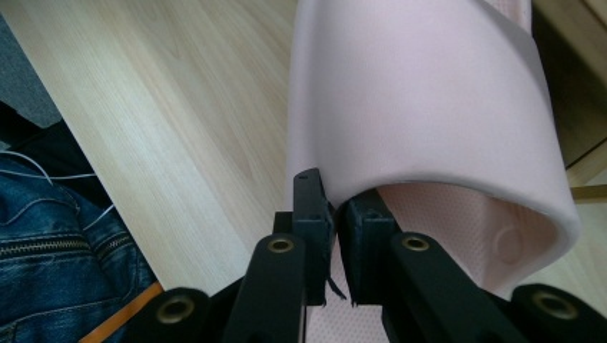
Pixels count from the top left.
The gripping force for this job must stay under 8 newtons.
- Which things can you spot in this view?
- I can spot a pale pink slipper, black gripper jaws, a light wood-grain surface, blue denim with a zipper, and a thin white cord.
- Which is further off, the slipper located at 421,100 or pixel 204,23?
- pixel 204,23
- Is pixel 162,320 or is pixel 15,22 the farther one from the camera?
- pixel 15,22
- Please tell me the depth of pixel 424,137 as seen from the camera. Use centimeters. A rough figure will do.
- 8 centimeters
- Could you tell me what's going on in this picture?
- Black gripper jaws are at the edge of a pale pink slipper over a light wood-grain surface, with blue denim off to the left.
- Pixel 391,232 — depth? Use centimeters. A rough figure will do.
- 7 centimeters
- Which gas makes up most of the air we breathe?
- Nitrogen
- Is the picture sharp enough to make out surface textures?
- Yes, fairly sharp
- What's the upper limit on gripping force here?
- 8 newtons
